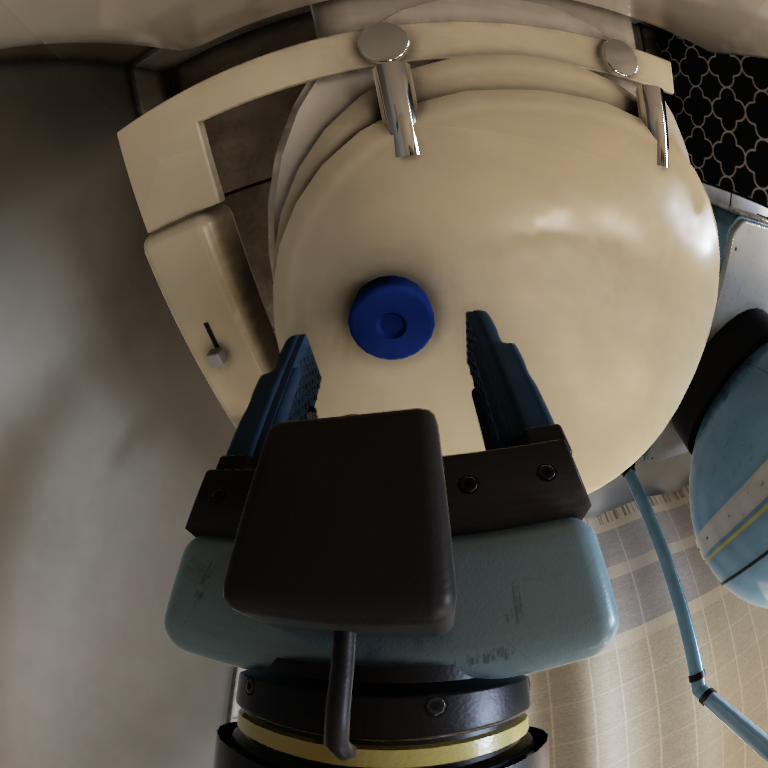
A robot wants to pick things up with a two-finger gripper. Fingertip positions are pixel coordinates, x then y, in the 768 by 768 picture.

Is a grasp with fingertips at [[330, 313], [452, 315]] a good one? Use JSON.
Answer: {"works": true}

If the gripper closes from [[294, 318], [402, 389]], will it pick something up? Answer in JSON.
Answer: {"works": false, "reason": "misses"}

